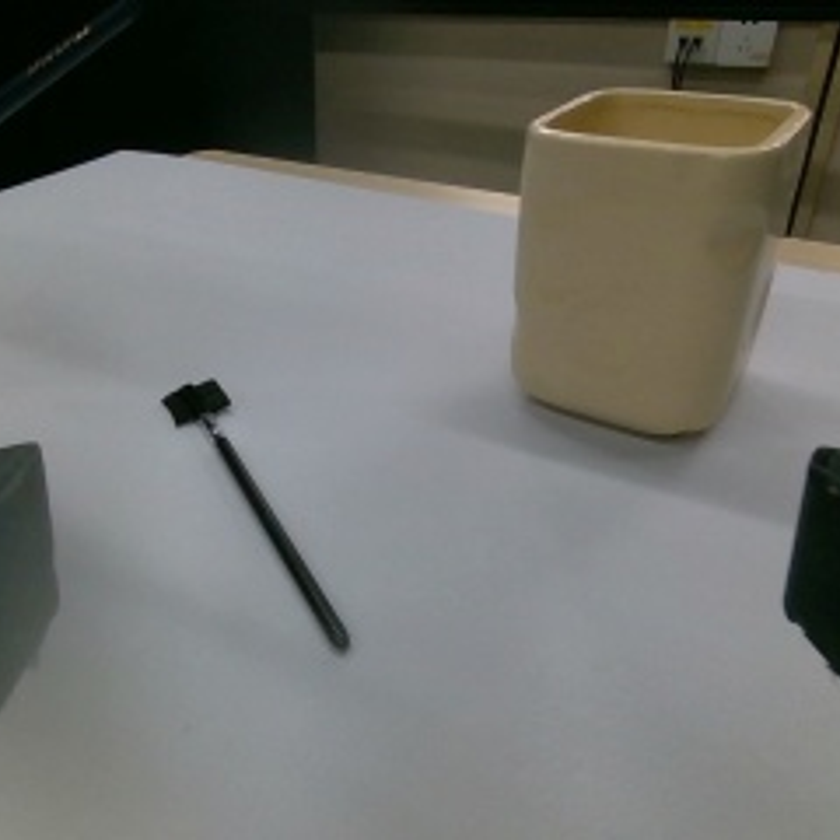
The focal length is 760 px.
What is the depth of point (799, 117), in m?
0.26
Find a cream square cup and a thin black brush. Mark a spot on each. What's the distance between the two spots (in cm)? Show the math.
Cream square cup: pixel (652, 264), depth ≈ 25.1 cm
Thin black brush: pixel (274, 516), depth ≈ 26.2 cm
Offset across the image ≈ 15.2 cm
Depth offset = 26.2 - 25.1 = 1.1 cm
Total distance = sqrt(offset across the image^2 + depth offset^2) = sqrt(15.2^2 + 1.1^2) = 15.2 cm
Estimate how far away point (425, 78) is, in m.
1.64
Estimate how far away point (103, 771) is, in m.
0.19
